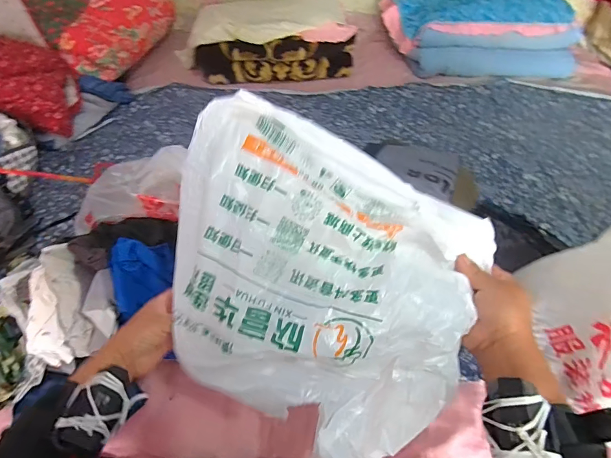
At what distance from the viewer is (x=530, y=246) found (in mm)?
824

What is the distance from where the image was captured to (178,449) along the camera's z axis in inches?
23.92

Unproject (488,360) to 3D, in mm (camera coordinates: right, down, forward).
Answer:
(169, 123, 371)

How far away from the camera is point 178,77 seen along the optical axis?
1.510 metres

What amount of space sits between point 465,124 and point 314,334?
3.870ft

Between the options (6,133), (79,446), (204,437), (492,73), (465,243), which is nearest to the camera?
(79,446)

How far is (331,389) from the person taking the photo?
384 millimetres

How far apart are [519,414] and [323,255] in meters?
0.202

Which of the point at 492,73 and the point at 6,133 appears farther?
the point at 492,73

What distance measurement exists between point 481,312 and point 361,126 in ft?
3.208

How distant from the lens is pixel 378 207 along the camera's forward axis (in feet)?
1.419

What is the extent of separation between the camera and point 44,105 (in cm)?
104.2

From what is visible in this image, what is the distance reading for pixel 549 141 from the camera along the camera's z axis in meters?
1.251

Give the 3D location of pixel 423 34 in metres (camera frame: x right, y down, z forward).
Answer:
(0.439, -0.733, 1.467)

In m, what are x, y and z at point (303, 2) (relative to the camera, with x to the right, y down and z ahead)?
(-0.011, -0.901, 1.508)

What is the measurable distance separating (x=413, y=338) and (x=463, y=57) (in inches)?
55.08

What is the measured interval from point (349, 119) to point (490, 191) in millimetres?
499

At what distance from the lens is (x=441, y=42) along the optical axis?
1.446 metres

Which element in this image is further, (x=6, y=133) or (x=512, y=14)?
(x=512, y=14)

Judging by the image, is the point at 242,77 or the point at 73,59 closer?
the point at 73,59

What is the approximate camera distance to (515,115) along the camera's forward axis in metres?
1.358

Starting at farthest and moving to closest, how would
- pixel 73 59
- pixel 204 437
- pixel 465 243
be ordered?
pixel 73 59, pixel 204 437, pixel 465 243

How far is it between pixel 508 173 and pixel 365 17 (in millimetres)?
1043
